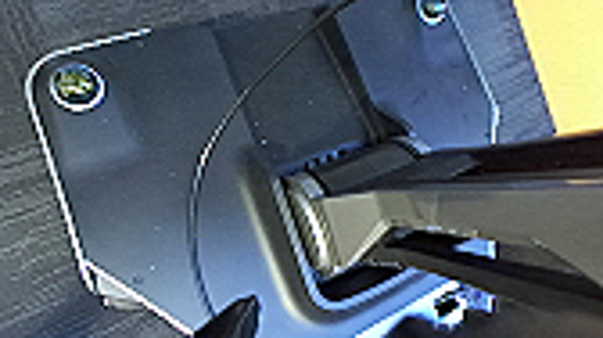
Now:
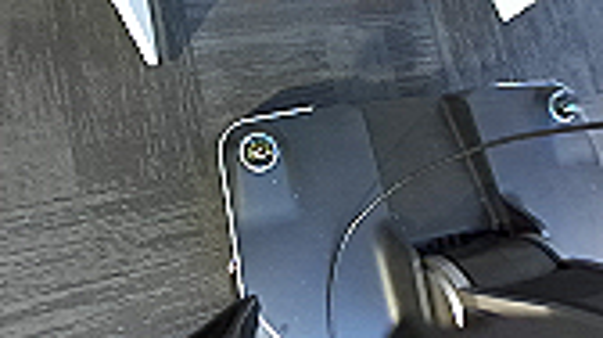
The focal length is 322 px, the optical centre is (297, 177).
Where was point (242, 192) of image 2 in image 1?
[62, 137]
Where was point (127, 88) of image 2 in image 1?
out of view
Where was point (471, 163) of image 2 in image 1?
[346, 78]
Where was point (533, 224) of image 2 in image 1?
[401, 128]
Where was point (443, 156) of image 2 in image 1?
[314, 74]
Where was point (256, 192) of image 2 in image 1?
[81, 135]
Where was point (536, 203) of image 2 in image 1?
[410, 109]
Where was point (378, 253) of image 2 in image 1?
[242, 183]
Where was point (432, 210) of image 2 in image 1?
[306, 132]
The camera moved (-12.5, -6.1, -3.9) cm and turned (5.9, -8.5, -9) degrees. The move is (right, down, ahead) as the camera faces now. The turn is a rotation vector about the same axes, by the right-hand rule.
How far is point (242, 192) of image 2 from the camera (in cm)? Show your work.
Same point in image 1: (62, 137)
Lens distortion: small
With the camera's turn undone = (62, 137) rotated by (-5.9, 8.5, 9) degrees = (136, 143)
Parallax in x = 136 - 242 = -106 px
Pixels from centre = 136 - 297 = -161 px
Depth = (focal length * move right - pixels from centre * move ahead) / parallax = (322 * (-12.5) - (-161) * (-3.9)) / (-106) = (-4025 - 627.9) / (-106) = -4652.9 / (-106) = 43.9 cm
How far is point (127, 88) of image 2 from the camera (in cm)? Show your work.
Same point in image 1: out of view, so can't triangulate
Depth ≈ 67.5 cm
